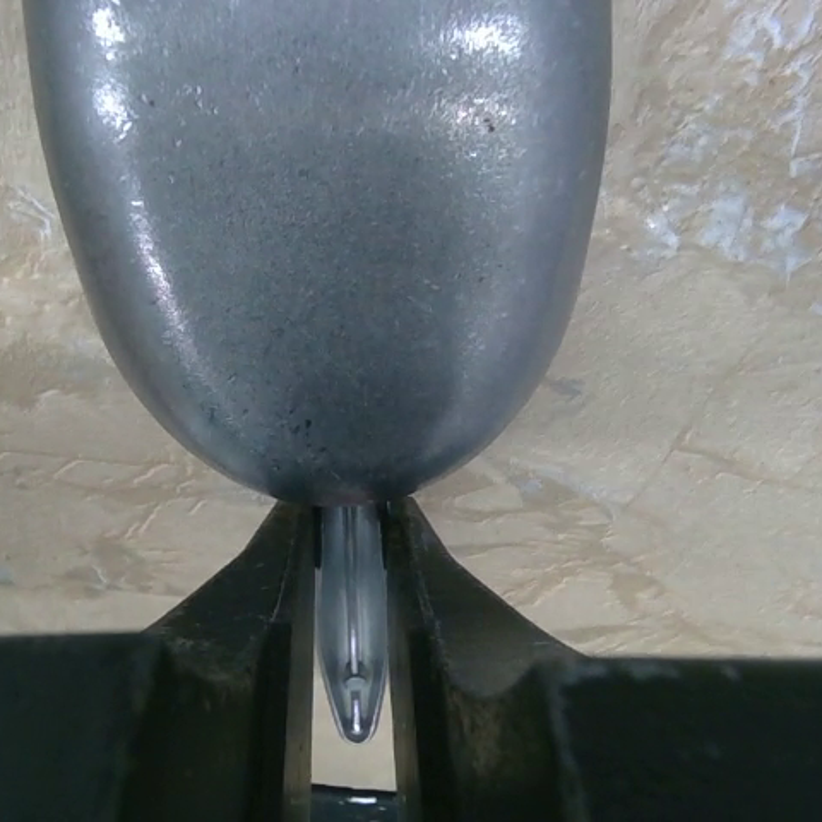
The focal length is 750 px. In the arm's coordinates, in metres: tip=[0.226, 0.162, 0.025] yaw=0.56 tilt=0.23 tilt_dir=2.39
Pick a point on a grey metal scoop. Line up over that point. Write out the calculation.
Grey metal scoop: at (327, 154)
Going straight down, the gripper lands at: (350, 552)
Error right in the image ≈ -0.002 m
Error up in the image ≈ 0.080 m
Image right, in the arm's axes = (cos(yaw), sin(yaw)) = (cos(0.56), sin(0.56)) = (0.847, 0.531)
Image up, in the arm's axes = (-sin(yaw), cos(yaw)) = (-0.531, 0.847)
Move = error right × image right + error up × image up = -0.002 × (0.847, 0.531) + 0.080 × (-0.531, 0.847) = (-0.044, 0.067) m
Target = tip + move = (0.226, 0.162) + (-0.044, 0.067) = (0.182, 0.229) m
Length of the move = √((-0.044)² + 0.067²) = 0.080 m
Lined up before the move (within 0.02 m)? 0.080 ≥ 0.02, so no
